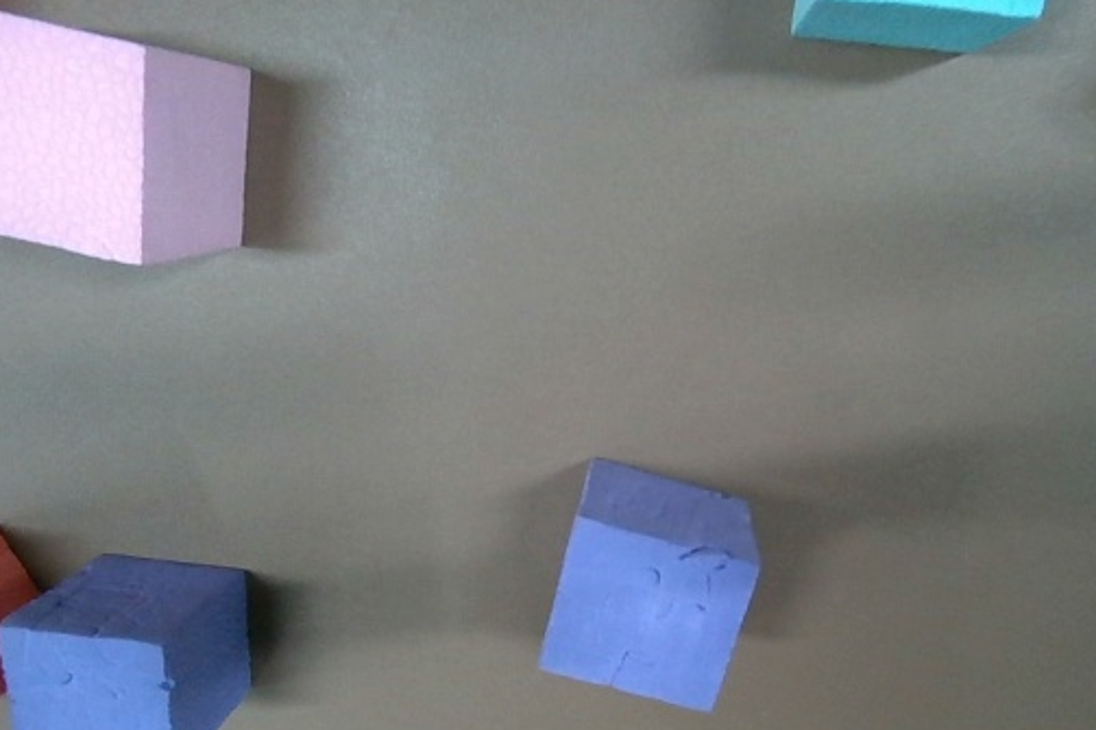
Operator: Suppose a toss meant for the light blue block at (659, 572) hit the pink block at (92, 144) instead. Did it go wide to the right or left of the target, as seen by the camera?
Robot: left
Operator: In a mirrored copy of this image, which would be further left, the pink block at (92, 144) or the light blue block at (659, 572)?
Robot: the light blue block
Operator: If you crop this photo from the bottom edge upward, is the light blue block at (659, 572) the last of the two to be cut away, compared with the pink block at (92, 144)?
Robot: no
